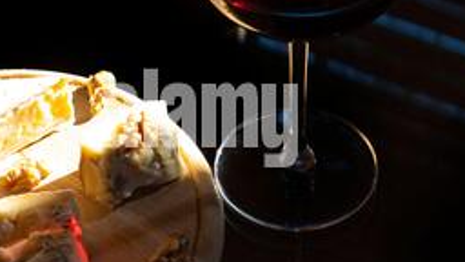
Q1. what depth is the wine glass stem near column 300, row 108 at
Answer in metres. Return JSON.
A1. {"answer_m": 1.08}

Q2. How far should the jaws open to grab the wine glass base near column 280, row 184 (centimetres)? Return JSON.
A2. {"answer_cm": 8}

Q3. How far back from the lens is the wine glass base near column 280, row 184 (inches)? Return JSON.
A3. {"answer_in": 43}

